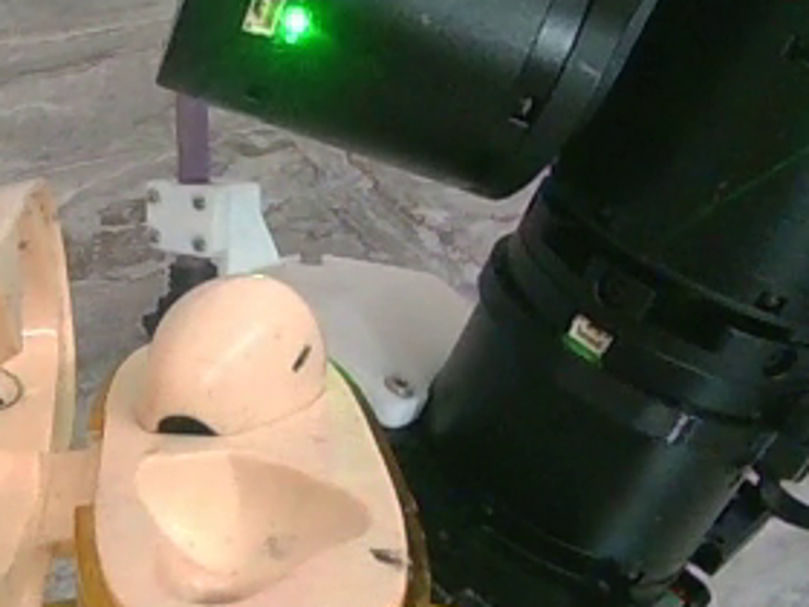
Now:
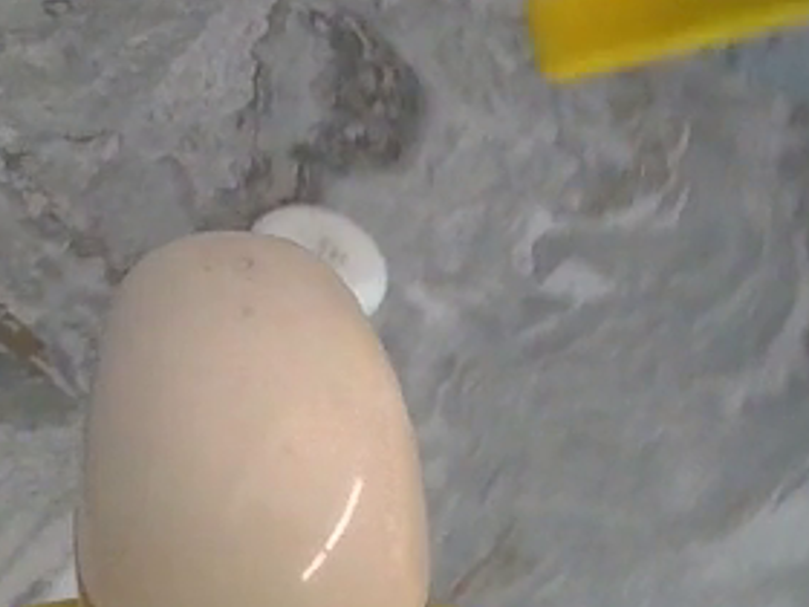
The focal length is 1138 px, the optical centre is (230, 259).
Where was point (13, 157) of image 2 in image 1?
[446, 234]
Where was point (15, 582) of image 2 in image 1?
hidden
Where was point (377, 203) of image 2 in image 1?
hidden
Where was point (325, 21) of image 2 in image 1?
hidden
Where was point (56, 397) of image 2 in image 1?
hidden
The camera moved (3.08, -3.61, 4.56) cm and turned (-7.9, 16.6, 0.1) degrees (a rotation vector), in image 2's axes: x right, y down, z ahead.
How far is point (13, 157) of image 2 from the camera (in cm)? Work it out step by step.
Same point in image 1: (446, 234)
Lens distortion: small
With the camera's turn undone = (446, 234) rotated by (7.9, -16.6, -0.1) degrees = (113, 76)
Parallax in x = 113 − 13 = 100 px
Pixels from centre = 113 − 230 = -117 px
Depth = (focal length × move right − pixels from centre × move ahead) ÷ parallax = (1138 × 3.08 − (-117) × 4.56) ÷ 100 = (3505.04 − (-533.52)) ÷ 100 = 4038.56 ÷ 100 = 40.4 cm
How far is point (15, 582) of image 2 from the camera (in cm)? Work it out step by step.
Same point in image 1: hidden, so can't triangulate
Depth ≈ 28.9 cm
